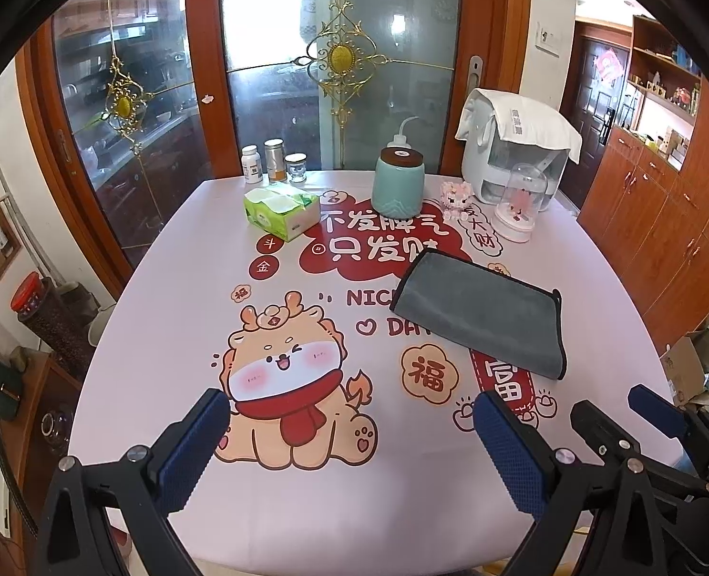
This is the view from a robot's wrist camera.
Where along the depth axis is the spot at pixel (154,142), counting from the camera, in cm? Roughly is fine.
about 71 centimetres
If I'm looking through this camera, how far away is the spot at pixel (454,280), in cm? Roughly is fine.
about 49 centimetres
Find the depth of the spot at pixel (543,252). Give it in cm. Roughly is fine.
about 58 centimetres
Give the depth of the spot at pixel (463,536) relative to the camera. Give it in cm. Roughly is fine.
about 23 centimetres
